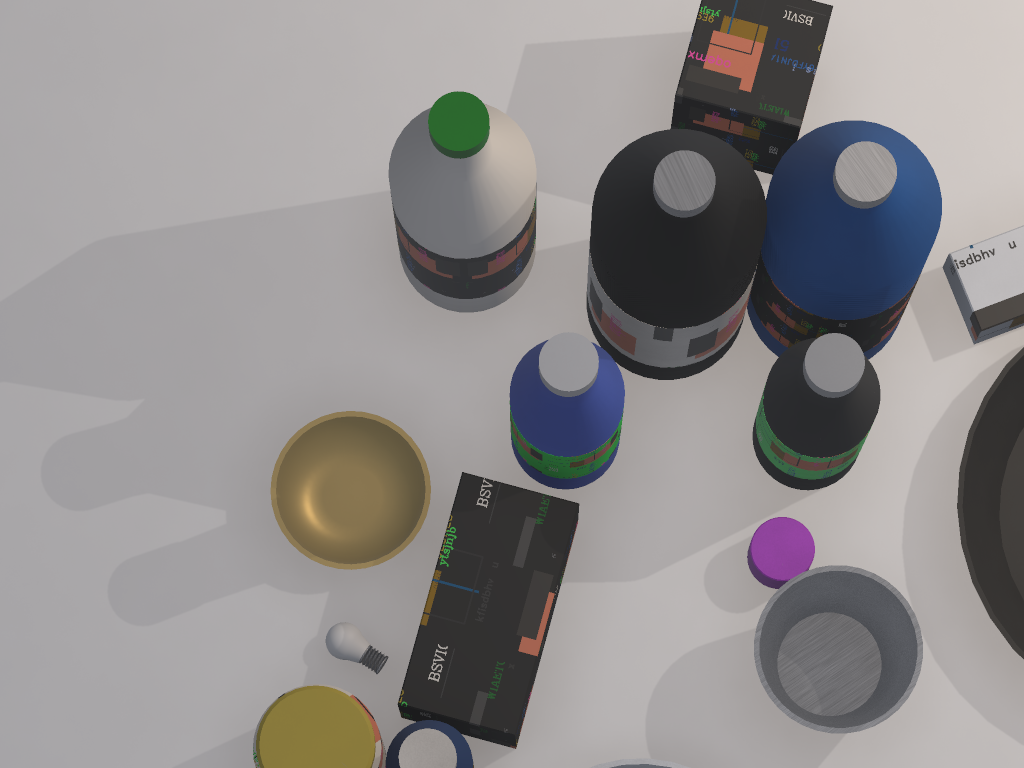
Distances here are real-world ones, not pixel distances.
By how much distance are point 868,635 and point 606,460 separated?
0.570 feet

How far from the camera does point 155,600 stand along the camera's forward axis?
96.46 inches

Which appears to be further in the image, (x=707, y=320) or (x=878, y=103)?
(x=878, y=103)

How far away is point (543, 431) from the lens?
231.3cm

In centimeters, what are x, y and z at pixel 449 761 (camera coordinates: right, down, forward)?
(-3.2, 19.5, 231.6)

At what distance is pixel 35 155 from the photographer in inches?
98.15

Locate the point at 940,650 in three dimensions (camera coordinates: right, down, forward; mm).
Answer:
(234, 145, 2444)

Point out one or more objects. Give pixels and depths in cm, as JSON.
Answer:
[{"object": "cylinder", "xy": [780, 551], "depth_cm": 241.8}, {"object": "cup", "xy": [838, 649], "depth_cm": 244.0}]

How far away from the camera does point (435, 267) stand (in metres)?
2.368

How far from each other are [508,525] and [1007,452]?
0.286m

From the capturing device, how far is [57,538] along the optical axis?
96.70 inches

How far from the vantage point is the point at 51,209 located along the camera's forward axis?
2.488 metres

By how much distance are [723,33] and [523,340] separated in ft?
0.712

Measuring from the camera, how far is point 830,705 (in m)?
2.435

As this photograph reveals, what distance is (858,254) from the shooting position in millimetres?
2218

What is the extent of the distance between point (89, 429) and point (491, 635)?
0.868 ft
